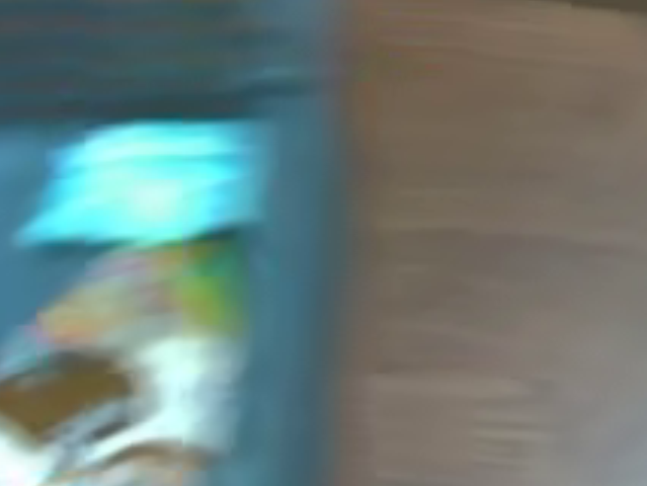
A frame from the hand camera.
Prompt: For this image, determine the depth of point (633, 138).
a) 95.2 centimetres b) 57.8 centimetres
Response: b) 57.8 centimetres

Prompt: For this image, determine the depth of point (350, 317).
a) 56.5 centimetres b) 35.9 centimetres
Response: a) 56.5 centimetres

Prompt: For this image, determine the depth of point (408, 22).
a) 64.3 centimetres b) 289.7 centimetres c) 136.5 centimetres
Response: a) 64.3 centimetres

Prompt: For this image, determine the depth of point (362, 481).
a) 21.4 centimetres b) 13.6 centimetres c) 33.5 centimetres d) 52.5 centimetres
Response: d) 52.5 centimetres

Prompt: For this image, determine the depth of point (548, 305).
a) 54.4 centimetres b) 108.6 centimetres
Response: a) 54.4 centimetres

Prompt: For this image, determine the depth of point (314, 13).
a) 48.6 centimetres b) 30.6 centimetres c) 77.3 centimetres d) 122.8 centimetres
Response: b) 30.6 centimetres

